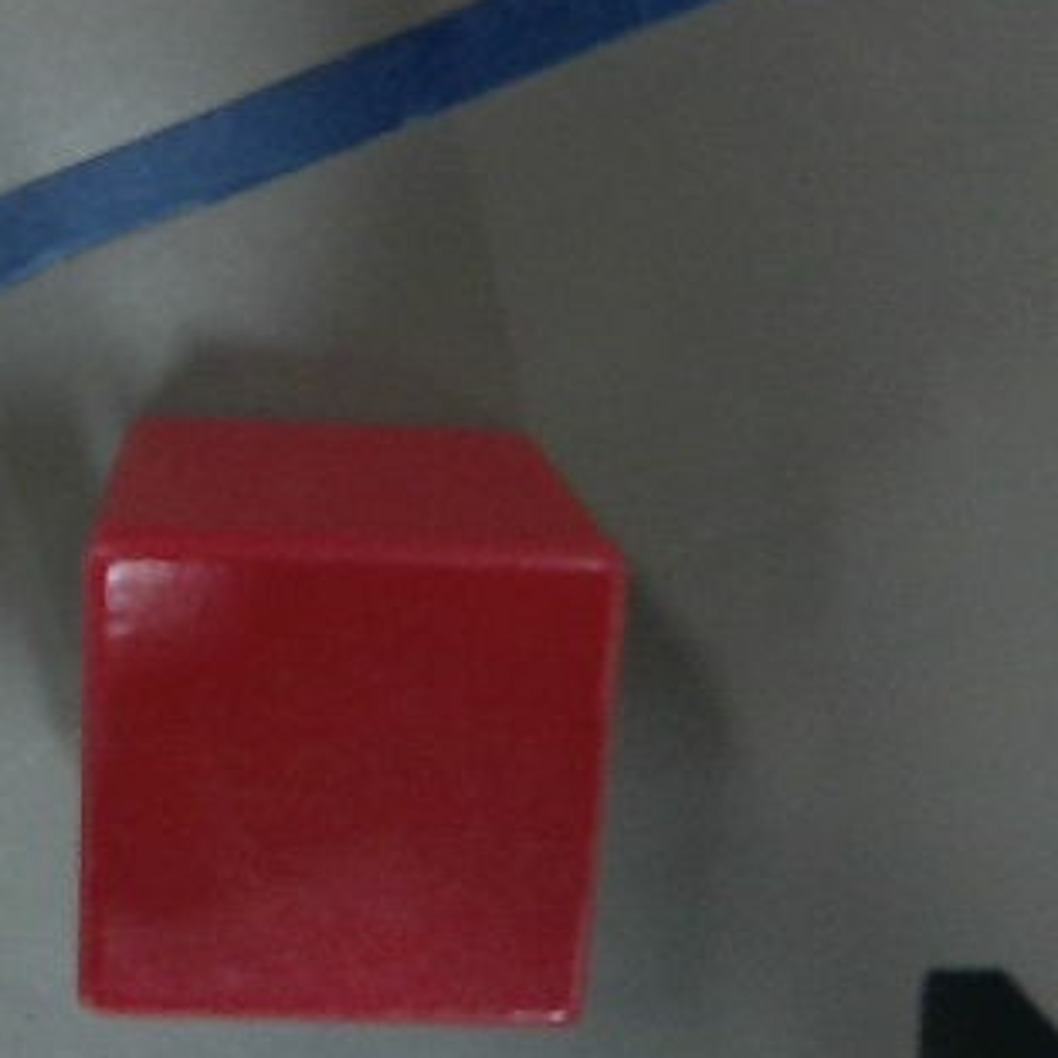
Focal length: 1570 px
<question>Set the gripper width for the red block at [347, 764]: how wide is it? [cm]</question>
<answer>About 4.9 cm</answer>
